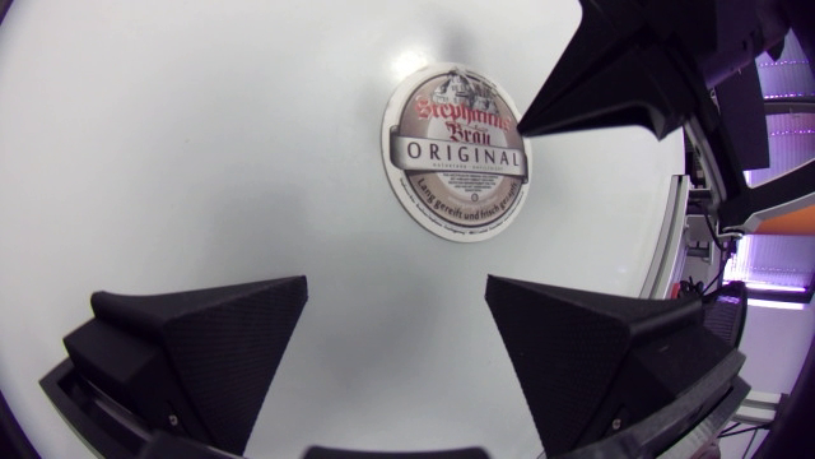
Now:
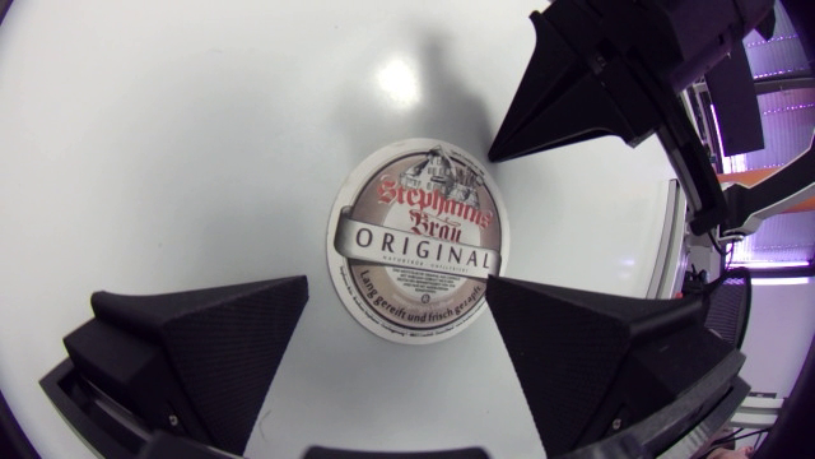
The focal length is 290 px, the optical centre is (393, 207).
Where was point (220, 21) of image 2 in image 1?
out of view
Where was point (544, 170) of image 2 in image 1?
hidden
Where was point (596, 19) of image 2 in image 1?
moved
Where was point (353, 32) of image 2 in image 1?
out of view
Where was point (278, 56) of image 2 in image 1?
out of view
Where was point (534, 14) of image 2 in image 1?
out of view
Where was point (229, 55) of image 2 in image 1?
out of view
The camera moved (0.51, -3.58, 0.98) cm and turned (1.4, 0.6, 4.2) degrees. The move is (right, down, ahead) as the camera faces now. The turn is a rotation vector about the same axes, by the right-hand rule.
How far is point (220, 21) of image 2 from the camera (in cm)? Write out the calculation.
In image 1: out of view, so can't triangulate
Depth ≈ 10.3 cm
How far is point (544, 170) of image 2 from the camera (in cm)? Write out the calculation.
In image 1: hidden, so can't triangulate
Depth ≈ 17.5 cm
